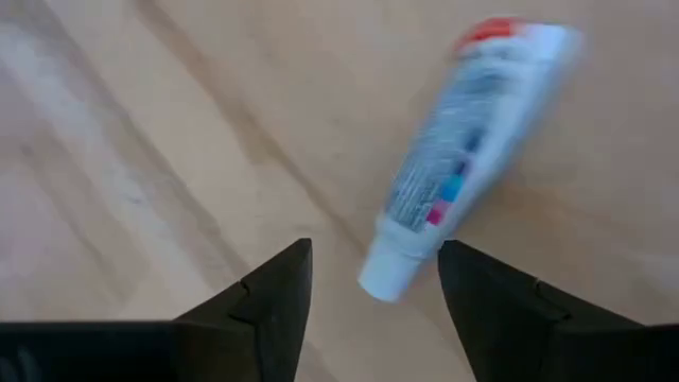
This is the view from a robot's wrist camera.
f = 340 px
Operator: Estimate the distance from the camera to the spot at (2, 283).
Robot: 21 centimetres.
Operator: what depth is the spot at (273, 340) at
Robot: 7 centimetres.
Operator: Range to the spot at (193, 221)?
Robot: 16 centimetres.
